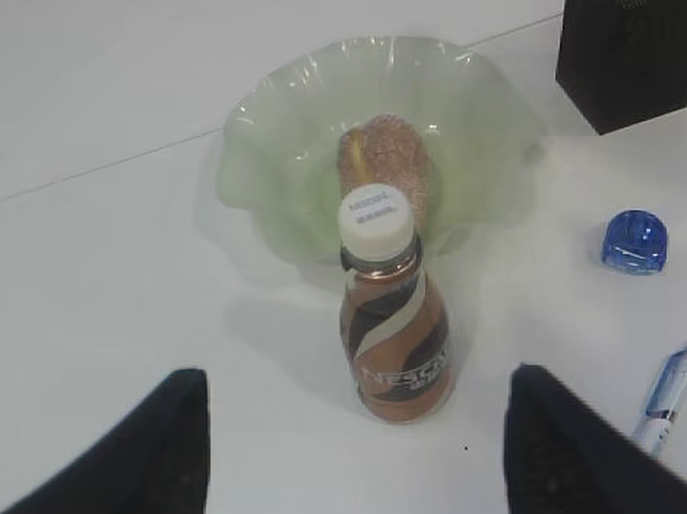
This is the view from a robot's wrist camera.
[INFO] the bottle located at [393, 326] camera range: 33.9 centimeters
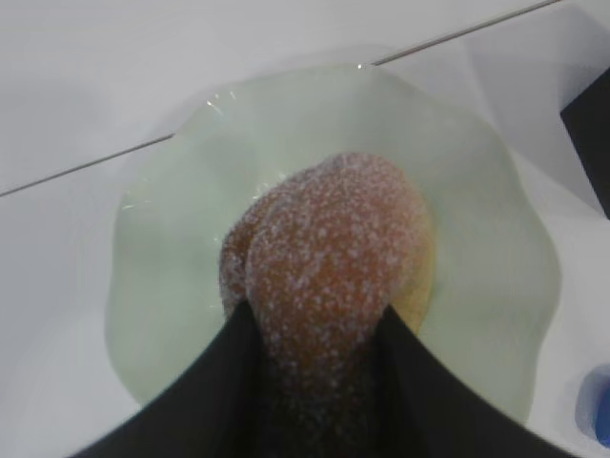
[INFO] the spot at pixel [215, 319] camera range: 27.0 centimeters
